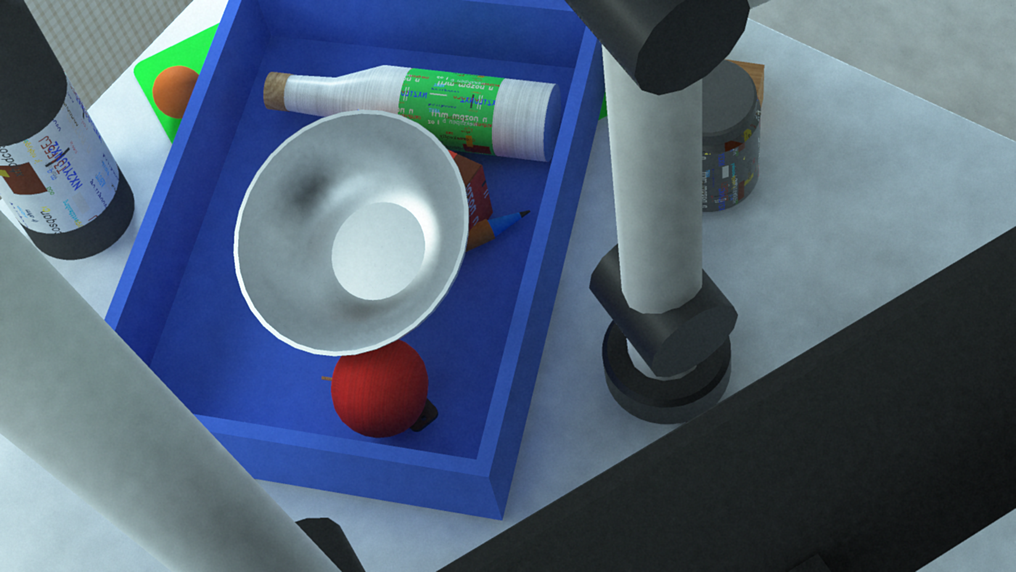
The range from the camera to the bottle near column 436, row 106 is 4 feet.
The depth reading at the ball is 4 feet.
